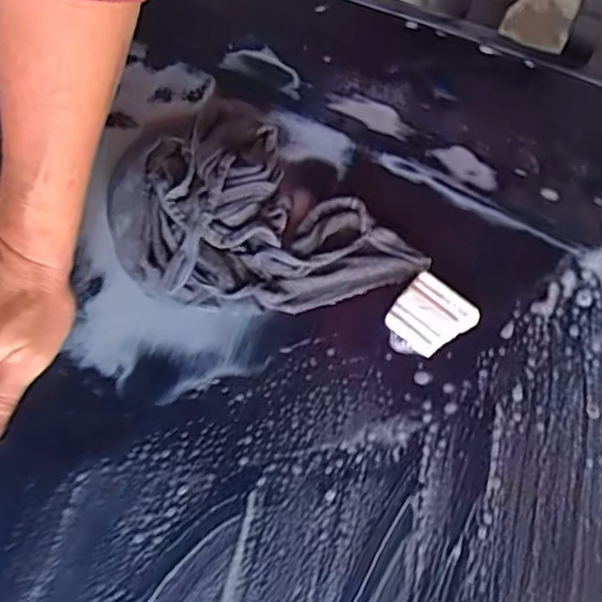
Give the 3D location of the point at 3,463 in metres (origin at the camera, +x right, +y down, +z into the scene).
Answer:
(-0.192, 0.105, 0.407)

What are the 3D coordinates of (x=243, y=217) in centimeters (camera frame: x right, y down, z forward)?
(-4.0, -5.8, 44.2)

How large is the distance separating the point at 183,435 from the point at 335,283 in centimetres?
15.3

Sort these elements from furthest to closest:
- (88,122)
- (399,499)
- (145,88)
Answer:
(145,88), (399,499), (88,122)

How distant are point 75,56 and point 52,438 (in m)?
0.238

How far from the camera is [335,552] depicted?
16.04 inches

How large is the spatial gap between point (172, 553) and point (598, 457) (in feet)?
0.983

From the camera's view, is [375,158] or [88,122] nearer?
[88,122]

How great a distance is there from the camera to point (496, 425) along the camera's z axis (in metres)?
0.444

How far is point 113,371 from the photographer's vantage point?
0.433 meters

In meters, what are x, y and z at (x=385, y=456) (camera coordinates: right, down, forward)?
(0.057, 0.106, 0.429)

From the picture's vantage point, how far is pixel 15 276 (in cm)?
40.2

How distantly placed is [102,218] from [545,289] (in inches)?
13.31

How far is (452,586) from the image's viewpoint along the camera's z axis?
0.407 metres

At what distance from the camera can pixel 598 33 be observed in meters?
0.647

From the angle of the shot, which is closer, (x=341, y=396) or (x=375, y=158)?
(x=341, y=396)

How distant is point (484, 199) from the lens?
0.508 m

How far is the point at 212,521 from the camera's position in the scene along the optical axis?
408 mm

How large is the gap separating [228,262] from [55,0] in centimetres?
19.0

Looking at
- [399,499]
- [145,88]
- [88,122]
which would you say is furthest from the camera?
[145,88]

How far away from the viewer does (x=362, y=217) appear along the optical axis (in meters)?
0.476

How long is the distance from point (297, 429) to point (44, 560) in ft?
0.586
